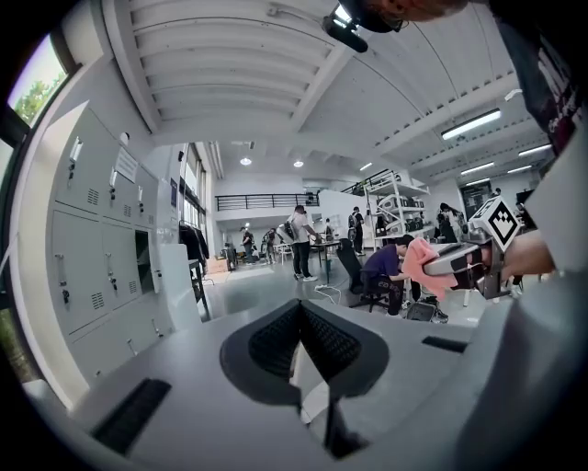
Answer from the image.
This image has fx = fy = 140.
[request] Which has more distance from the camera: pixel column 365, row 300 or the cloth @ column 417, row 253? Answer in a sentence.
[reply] Checking the cloth @ column 417, row 253 against pixel column 365, row 300, the farther from the camera turns out to be pixel column 365, row 300.
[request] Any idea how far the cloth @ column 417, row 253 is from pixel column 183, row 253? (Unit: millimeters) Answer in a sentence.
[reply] A straight line from the cloth @ column 417, row 253 to pixel column 183, row 253 would be 1754 mm long.
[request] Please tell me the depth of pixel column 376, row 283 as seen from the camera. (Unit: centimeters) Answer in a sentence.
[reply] The distance from the camera to pixel column 376, row 283 is 144.7 cm.
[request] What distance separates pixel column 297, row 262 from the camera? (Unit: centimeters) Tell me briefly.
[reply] The depth of pixel column 297, row 262 is 289.2 cm.
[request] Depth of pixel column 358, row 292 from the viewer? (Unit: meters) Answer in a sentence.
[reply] Along the camera's viewing axis, pixel column 358, row 292 is 1.653 m out.
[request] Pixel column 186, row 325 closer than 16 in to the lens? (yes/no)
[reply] No
